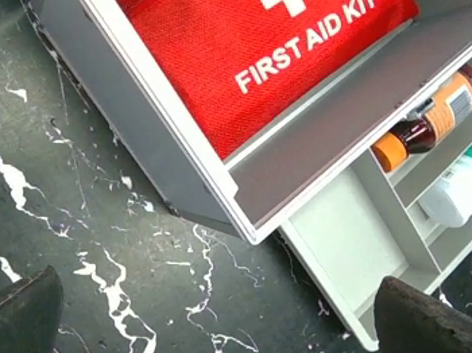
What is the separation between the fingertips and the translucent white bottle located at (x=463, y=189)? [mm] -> 317 millimeters
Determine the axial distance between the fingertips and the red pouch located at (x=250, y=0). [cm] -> 23.1 centimeters
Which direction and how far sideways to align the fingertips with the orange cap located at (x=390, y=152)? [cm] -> Right: 12.3 centimeters
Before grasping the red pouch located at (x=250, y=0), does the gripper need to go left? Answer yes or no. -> No
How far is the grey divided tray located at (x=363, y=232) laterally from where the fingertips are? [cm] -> Right: 11.4 centimeters
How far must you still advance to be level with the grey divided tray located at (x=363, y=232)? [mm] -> 182 millimeters
